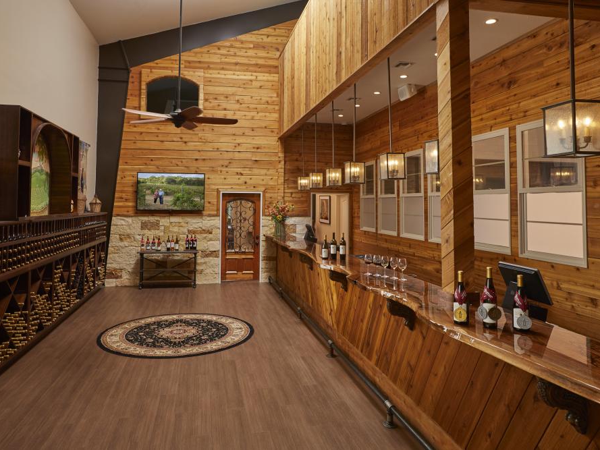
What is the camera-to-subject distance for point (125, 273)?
9.00 meters

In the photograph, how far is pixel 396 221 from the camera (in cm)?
788

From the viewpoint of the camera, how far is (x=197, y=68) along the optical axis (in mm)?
9316

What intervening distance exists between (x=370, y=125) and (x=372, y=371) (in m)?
6.34

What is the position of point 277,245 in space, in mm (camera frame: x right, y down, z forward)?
(-510, 448, 9007)

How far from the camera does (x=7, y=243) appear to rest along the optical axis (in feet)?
13.3

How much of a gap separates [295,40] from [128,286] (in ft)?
20.6

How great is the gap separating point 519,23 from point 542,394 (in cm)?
400

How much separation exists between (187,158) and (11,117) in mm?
4755

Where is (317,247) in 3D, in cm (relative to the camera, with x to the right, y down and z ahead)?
(28, 36, 663)

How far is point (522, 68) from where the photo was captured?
4.73 metres

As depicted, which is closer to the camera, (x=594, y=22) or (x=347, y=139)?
(x=594, y=22)

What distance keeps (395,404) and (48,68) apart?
6802mm

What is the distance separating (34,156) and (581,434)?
6453 millimetres

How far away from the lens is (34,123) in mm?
4980

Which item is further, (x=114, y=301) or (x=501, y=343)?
(x=114, y=301)

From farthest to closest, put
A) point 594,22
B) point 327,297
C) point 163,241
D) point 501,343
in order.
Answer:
point 163,241
point 327,297
point 594,22
point 501,343

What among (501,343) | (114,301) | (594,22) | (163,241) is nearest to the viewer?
(501,343)

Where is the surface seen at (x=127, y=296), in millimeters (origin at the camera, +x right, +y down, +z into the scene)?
(-3375, 1397, 7905)

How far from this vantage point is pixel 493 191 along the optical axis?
5.32 meters

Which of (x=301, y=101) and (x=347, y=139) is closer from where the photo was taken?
(x=301, y=101)

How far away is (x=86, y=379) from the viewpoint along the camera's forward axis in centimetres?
399

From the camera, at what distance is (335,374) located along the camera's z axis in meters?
4.20
